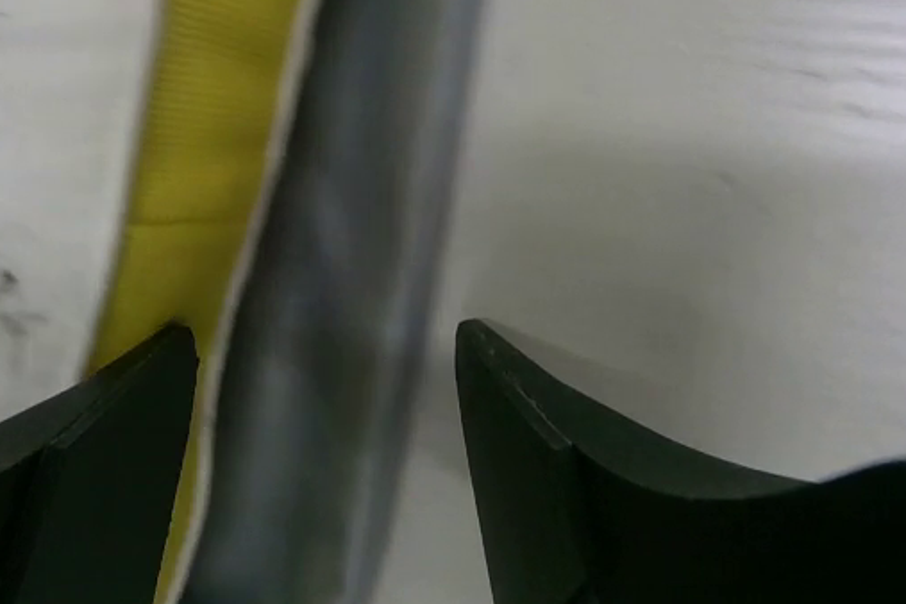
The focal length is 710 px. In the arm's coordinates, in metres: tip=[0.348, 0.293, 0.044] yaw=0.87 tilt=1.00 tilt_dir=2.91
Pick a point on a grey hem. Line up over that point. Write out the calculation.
Grey hem: pixel (347, 313)
Where the gripper would land: (369, 328)
Error right in the picture ~ -0.005 m
Error up in the picture ~ 0.003 m
Picture right, in the arm's axes = (cos(yaw), sin(yaw)) = (cos(0.87), sin(0.87)) = (0.645, 0.764)
Picture up, in the arm's axes = (-sin(yaw), cos(yaw)) = (-0.764, 0.645)
Move = error right * picture right + error up * picture up = -0.005 * (0.645, 0.764) + 0.003 * (-0.764, 0.645) = (-0.006, -0.002) m
Goal = tip + move = (0.348, 0.293) + (-0.006, -0.002) = (0.342, 0.291) m
Distance to move = sqrt((-0.006)**2 + (-0.002)**2) = 0.006 m
Lined up already (within 0.02 m)? 0.006 < 0.02, so yes
